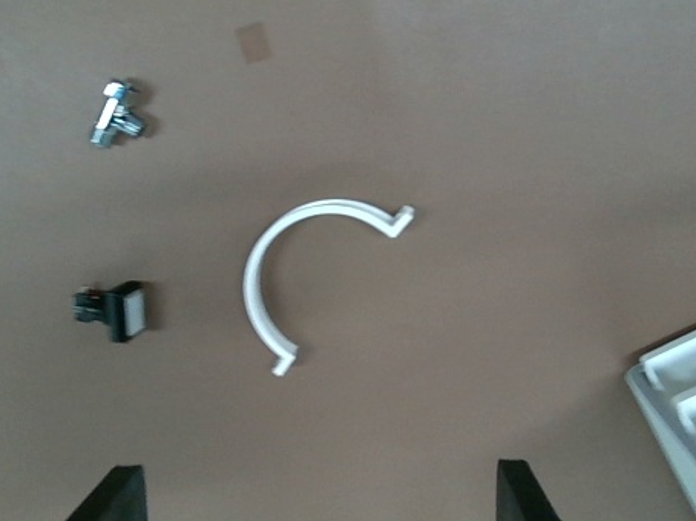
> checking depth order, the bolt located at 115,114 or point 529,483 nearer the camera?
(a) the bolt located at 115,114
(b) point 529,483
(b)
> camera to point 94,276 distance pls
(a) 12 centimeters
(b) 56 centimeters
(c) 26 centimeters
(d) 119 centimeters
(b)
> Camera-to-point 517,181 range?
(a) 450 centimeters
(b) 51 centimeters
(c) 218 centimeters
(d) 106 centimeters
(b)
